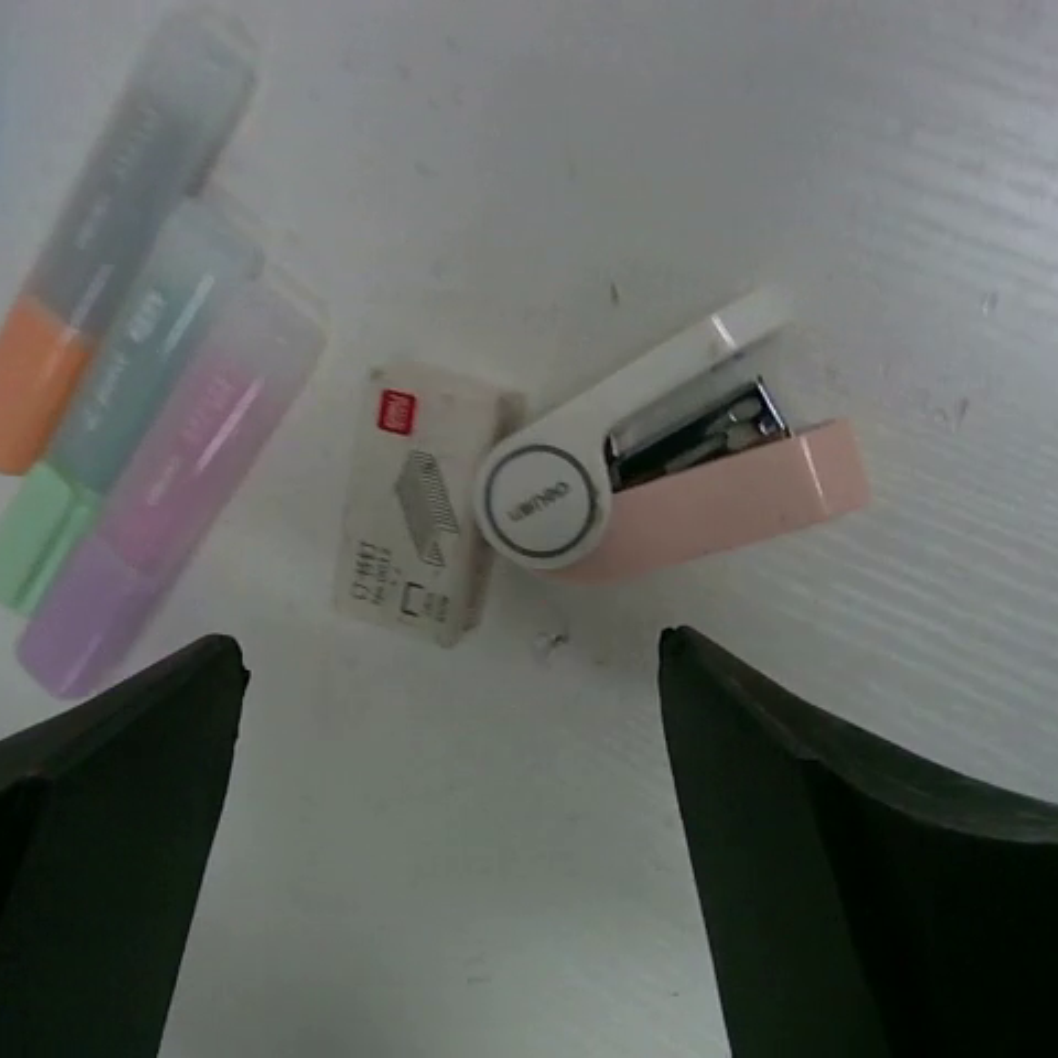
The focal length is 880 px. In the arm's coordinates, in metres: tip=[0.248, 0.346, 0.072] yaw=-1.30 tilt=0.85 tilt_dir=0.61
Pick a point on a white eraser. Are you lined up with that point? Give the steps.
White eraser: pixel (415, 556)
Spot straight below the gripper: (529, 606)
Offset right in the image ≈ -0.021 m
Offset up in the image ≈ 0.012 m
Image right, in the arm's axes = (cos(yaw), sin(yaw)) = (cos(-1.30), sin(-1.30)) = (0.267, -0.964)
Image up, in the arm's axes = (-sin(yaw), cos(yaw)) = (0.964, 0.267)
Move = offset right × image right + offset up × image up = -0.021 × (0.267, -0.964) + 0.012 × (0.964, 0.267) = (0.006, 0.023) m
New position = tip + move = (0.248, 0.346) + (0.006, 0.023) = (0.254, 0.369) m
Length of the move = √(0.006² + 0.023²) = 0.024 m
Lined up (within 0.02 m)? 0.024 ≥ 0.02, so no
